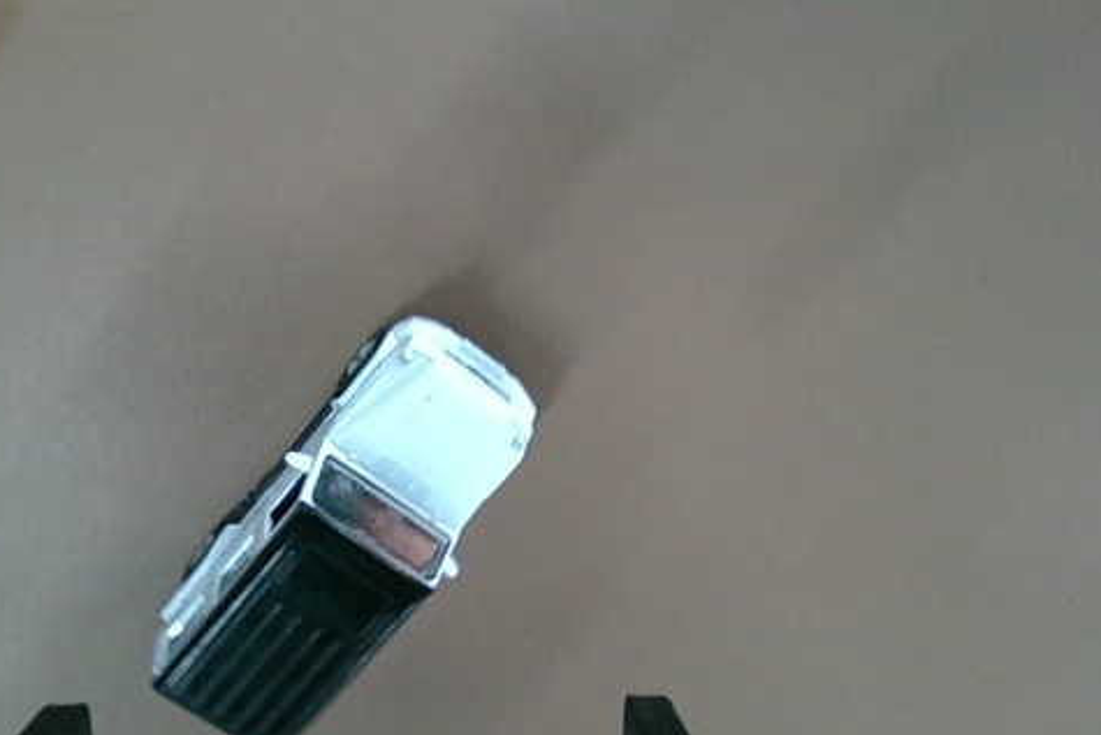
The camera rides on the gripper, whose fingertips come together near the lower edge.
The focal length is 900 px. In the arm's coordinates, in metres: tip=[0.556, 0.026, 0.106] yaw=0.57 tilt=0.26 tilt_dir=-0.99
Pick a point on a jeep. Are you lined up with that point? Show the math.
Jeep: pixel (362, 527)
Spot straight below the gripper: (379, 513)
Gap right in the image: about -0.004 m
Gap up in the image: about -0.002 m
Image right, in the arm's axes = (cos(yaw), sin(yaw)) = (cos(0.57), sin(0.57)) = (0.842, 0.540)
Image up, in the arm's axes = (-sin(yaw), cos(yaw)) = (-0.540, 0.842)
Move = gap right * image right + gap up * image up = -0.004 * (0.842, 0.540) + (-0.002) * (-0.540, 0.842) = (-0.002, -0.004) m
Goal = tip + move = (0.556, 0.026) + (-0.002, -0.004) = (0.554, 0.022) m
Distance to move = sqrt((-0.002)^2 + (-0.004)^2) = 0.004 m
Lined up (within 0.02 m)? 0.004 < 0.02, so yes
